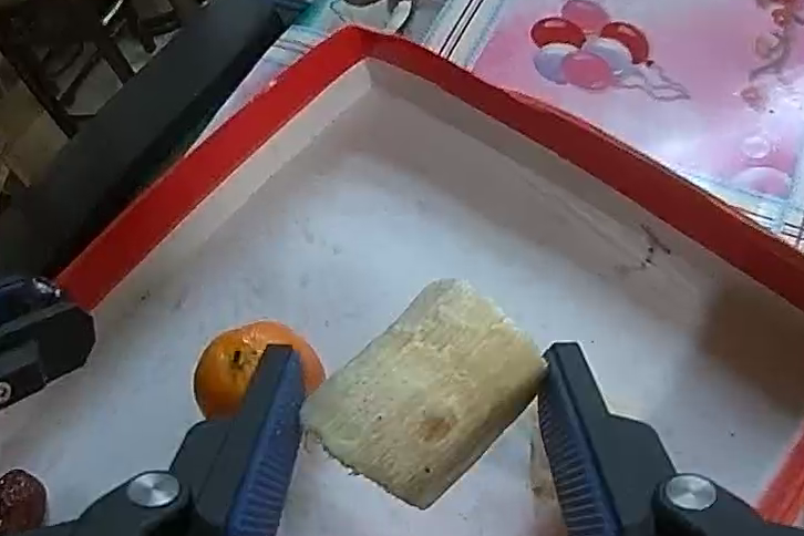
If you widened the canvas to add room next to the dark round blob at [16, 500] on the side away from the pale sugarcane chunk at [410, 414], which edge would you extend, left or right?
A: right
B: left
B
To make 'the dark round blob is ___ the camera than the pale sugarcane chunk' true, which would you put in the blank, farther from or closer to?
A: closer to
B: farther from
B
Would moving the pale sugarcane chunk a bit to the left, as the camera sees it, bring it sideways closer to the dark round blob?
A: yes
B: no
A
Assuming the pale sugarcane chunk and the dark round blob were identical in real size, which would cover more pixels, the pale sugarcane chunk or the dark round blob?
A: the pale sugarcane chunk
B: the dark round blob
A
